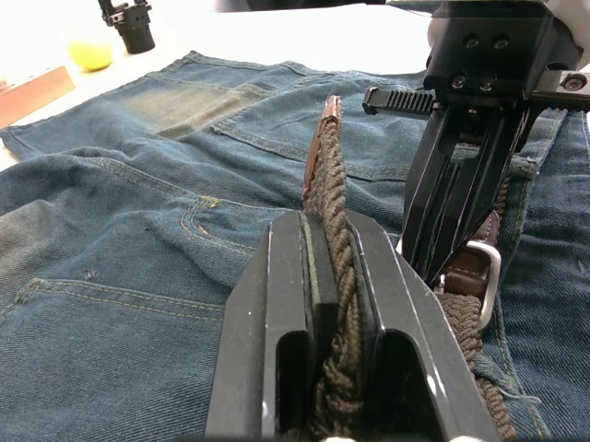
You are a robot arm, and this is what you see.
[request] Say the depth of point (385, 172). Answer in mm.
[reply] about 254 millimeters
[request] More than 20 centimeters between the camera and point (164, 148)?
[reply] yes
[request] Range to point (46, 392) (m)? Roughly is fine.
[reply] about 0.17 meters
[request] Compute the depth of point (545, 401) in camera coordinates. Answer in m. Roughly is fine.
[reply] about 0.13 meters
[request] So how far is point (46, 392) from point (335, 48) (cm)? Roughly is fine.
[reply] about 50 centimeters
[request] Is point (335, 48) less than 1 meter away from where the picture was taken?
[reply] yes
